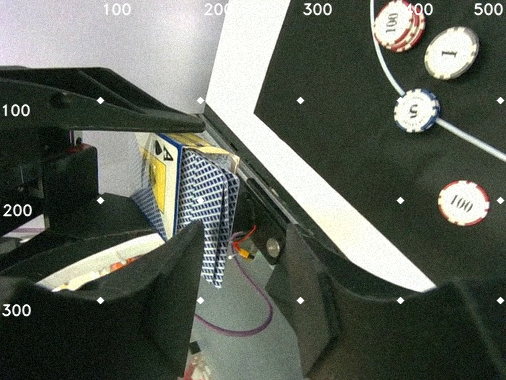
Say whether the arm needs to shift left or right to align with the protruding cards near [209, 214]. left
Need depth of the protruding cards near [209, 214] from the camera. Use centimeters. approx. 15.2 centimeters
